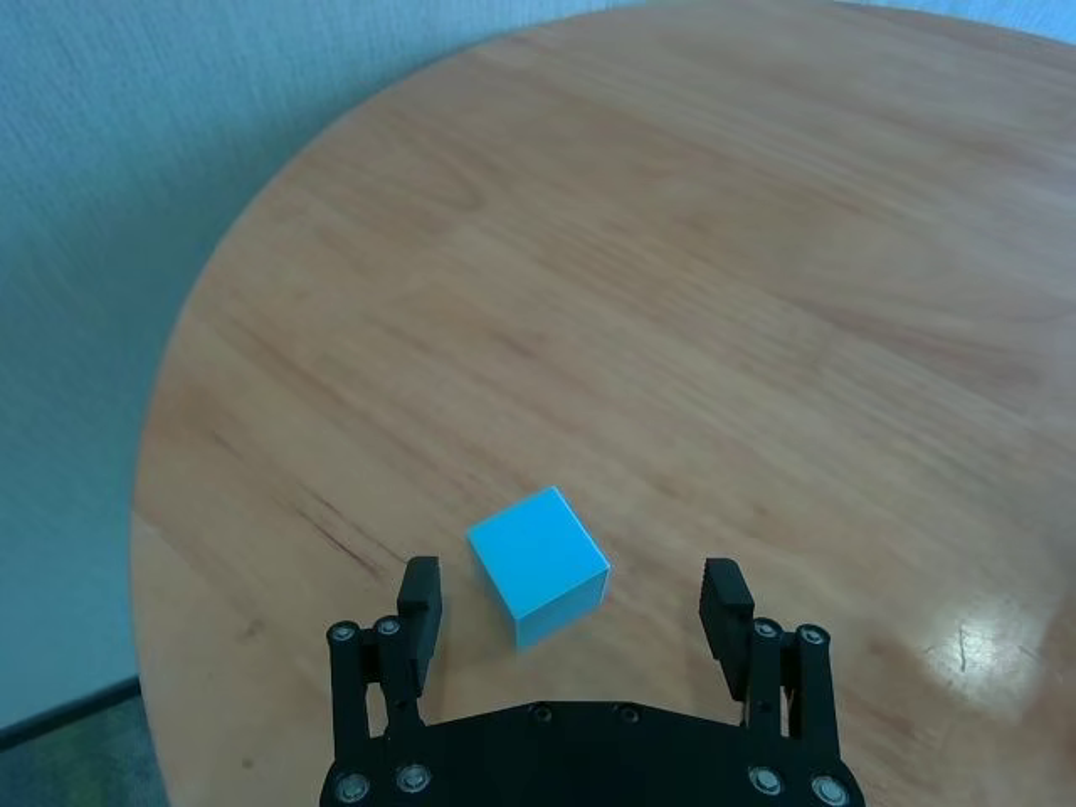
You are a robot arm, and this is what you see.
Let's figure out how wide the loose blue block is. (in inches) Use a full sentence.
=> The physical width of the loose blue block comes out to 1.2 inches.
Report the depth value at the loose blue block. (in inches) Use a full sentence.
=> Measured from the camera, the loose blue block is 7.1 inches away.
